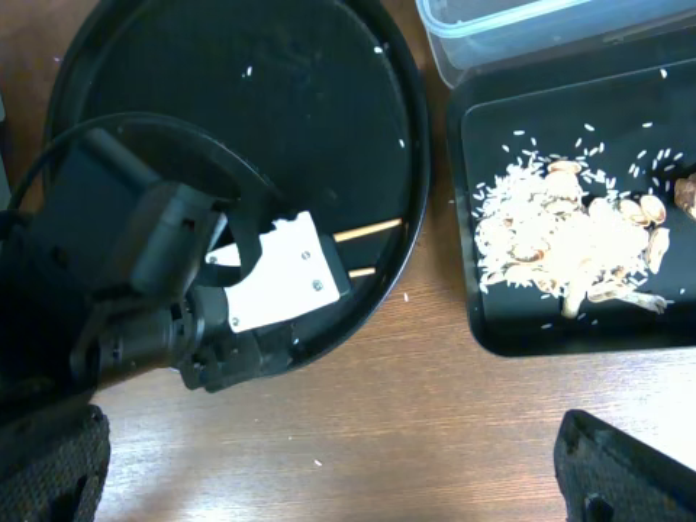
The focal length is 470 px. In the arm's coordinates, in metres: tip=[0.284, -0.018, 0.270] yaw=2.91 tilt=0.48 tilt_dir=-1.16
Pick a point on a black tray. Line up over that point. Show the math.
Black tray: pixel (602, 89)
Spot straight below the gripper: (439, 289)
Gap right in the picture ≈ 0.108 m
Gap up in the picture ≈ 0.140 m
Picture right, in the arm's axes = (cos(yaw), sin(yaw)) = (cos(2.91), sin(2.91)) = (-0.973, 0.230)
Picture up, in the arm's axes = (-sin(yaw), cos(yaw)) = (-0.230, -0.973)
Move = gap right × picture right + gap up × picture up = 0.108 × (-0.973, 0.230) + 0.140 × (-0.230, -0.973) = (-0.137, -0.111) m
New position = tip + move = (0.284, -0.018) + (-0.137, -0.111) = (0.147, -0.129) m
Distance to move = √((-0.137)² + (-0.111)²) = 0.176 m
Already lined up (within 0.02 m)? 0.176 ≥ 0.02, so no
